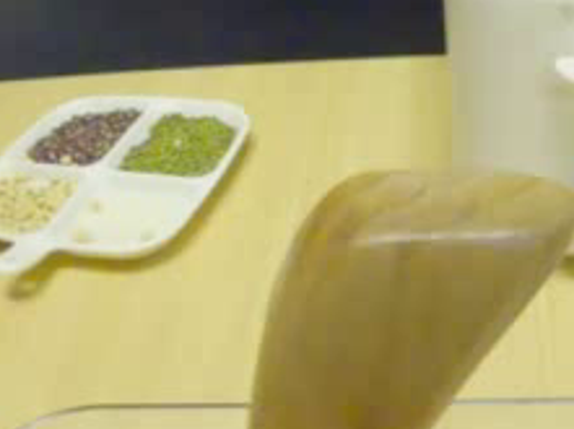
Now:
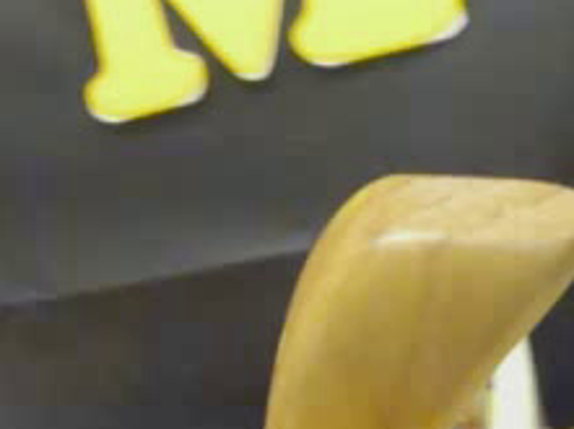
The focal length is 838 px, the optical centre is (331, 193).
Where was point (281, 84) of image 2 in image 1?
out of view
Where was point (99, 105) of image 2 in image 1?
out of view
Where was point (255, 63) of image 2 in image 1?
out of view
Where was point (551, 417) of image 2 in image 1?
out of view
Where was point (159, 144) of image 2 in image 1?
out of view
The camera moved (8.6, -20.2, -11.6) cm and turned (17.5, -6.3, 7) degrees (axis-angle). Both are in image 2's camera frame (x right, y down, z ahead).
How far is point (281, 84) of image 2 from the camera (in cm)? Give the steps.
Match in image 1: out of view, so can't triangulate
Estimated depth ≈ 75.8 cm
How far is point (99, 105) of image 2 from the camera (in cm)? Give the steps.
Match in image 1: out of view, so can't triangulate
Estimated depth ≈ 78.4 cm
